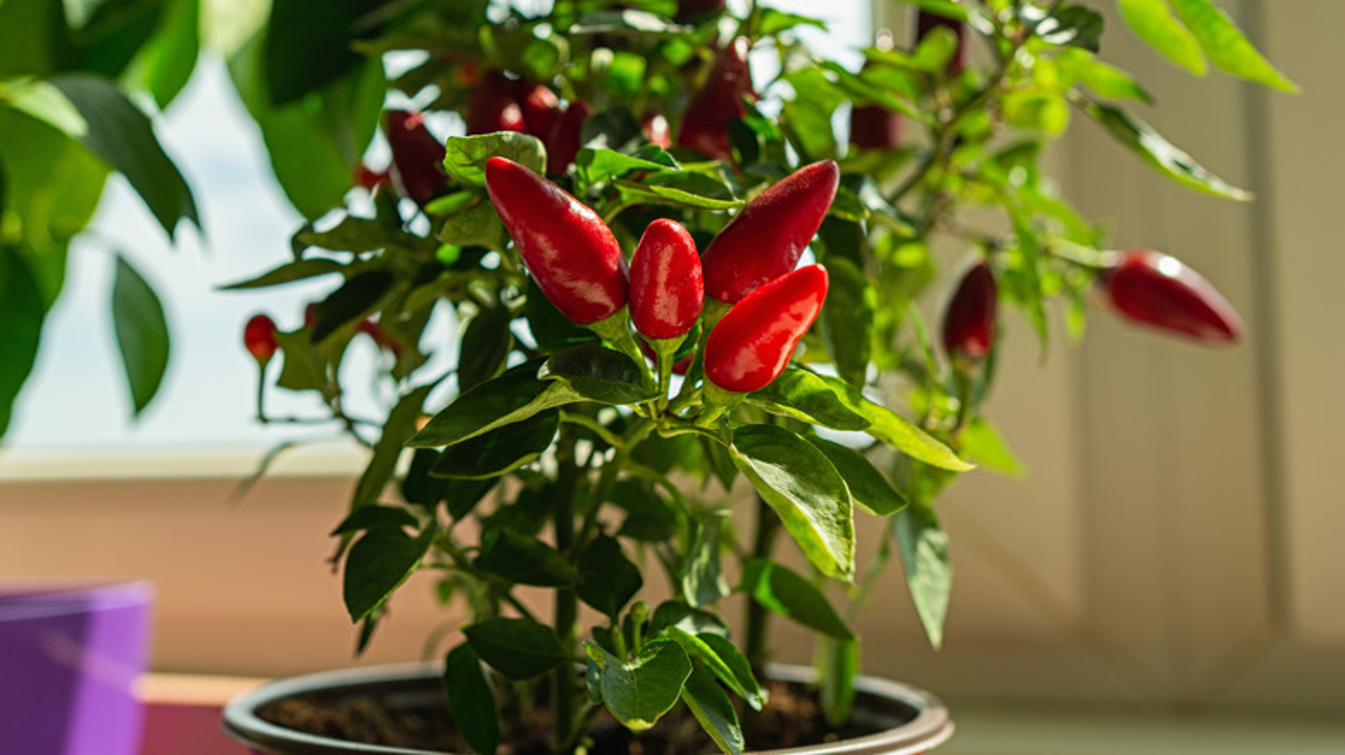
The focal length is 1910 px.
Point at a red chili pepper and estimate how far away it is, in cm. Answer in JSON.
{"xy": [559, 242], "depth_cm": 29.1}
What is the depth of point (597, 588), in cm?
34.9
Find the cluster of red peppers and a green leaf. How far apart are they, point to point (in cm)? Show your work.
Cluster of red peppers: at (680, 271), depth ≈ 28.5 cm
Green leaf: at (494, 407), depth ≈ 29.1 cm
Difference in the image plane ≈ 3.5 cm
Depth difference = 29.1 - 28.5 = 0.6 cm
Total distance = √(difference in the image plane² + depth difference²) = √(3.5² + 0.6²) = 3.6 cm
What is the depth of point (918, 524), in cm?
38.9
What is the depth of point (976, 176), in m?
0.429
